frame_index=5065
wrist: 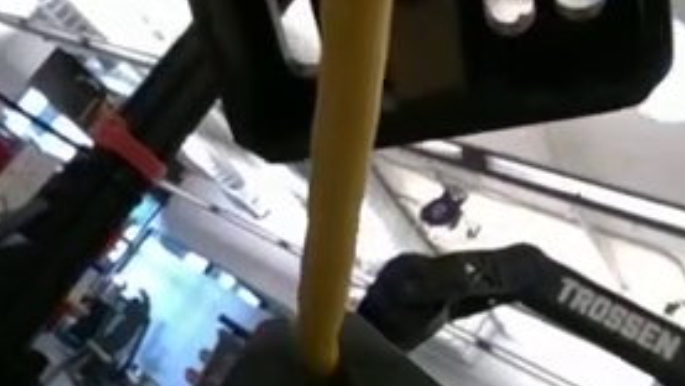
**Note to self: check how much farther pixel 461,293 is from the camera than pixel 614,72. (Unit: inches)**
Compared with pixel 614,72, pixel 461,293 is farther from the lens by 22.0 in.

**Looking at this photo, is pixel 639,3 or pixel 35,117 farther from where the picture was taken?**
In this photo, of pixel 639,3 and pixel 35,117, the more distant one is pixel 35,117.

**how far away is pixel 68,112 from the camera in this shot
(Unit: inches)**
From where the picture was taken, pixel 68,112 is about 180.1 in away.

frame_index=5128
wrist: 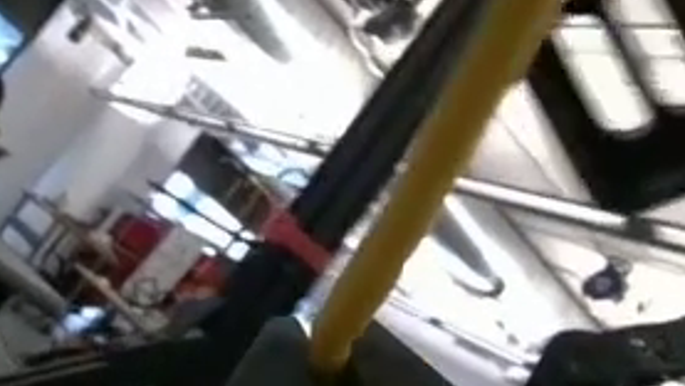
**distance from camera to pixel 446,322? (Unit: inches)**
The camera's distance to pixel 446,322 comes out to 175.3 in.

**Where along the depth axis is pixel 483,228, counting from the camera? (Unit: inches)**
The depth of pixel 483,228 is 176.5 in.

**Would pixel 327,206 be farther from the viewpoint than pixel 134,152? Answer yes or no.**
no

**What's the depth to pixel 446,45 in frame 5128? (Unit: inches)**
Looking through the camera, pixel 446,45 in frame 5128 is about 20.5 in away.

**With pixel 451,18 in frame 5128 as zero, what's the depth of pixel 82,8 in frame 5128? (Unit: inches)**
With pixel 451,18 in frame 5128 set to zero depth, pixel 82,8 in frame 5128 sits at 156.5 in.

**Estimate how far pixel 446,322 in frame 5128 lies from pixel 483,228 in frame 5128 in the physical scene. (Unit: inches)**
As the crow flies, pixel 483,228 in frame 5128 to pixel 446,322 in frame 5128 is 21.6 in.

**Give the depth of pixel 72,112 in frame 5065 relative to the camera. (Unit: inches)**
Pixel 72,112 in frame 5065 appears at a camera distance of 180.4 in.

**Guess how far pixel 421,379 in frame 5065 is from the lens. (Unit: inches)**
The estimated depth of pixel 421,379 in frame 5065 from the camera is 3.4 in.

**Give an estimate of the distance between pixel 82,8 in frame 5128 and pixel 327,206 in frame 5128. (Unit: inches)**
distance from pixel 82,8 in frame 5128 to pixel 327,206 in frame 5128 is roughly 173.2 in

